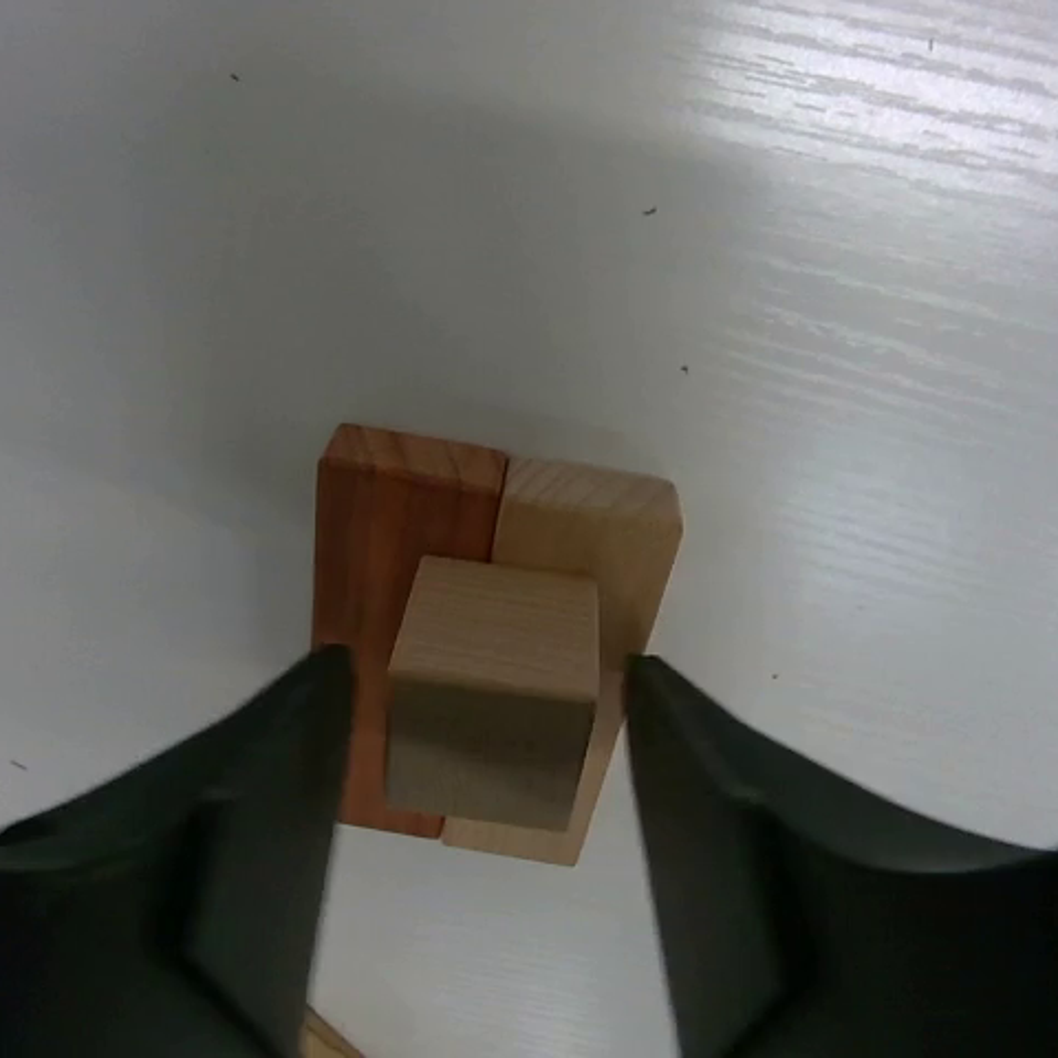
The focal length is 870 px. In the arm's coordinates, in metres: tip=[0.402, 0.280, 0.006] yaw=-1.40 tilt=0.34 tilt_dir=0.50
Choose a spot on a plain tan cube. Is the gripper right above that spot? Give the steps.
Plain tan cube: pixel (494, 673)
Where the gripper would land: (482, 665)
Offset right in the image ≈ 0.005 m
Offset up in the image ≈ 0.017 m
Image right, in the arm's axes = (cos(yaw), sin(yaw)) = (cos(-1.40), sin(-1.40)) = (0.170, -0.985)
Image up, in the arm's axes = (-sin(yaw), cos(yaw)) = (0.985, 0.170)
Move = offset right × image right + offset up × image up = 0.005 × (0.170, -0.985) + 0.017 × (0.985, 0.170) = (0.018, -0.002) m
Target = tip + move = (0.402, 0.280) + (0.018, -0.002) = (0.420, 0.278) m
Length of the move = √(0.018² + (-0.002)²) = 0.018 m
Lined up (within 0.02 m)? 0.018 < 0.02, so yes
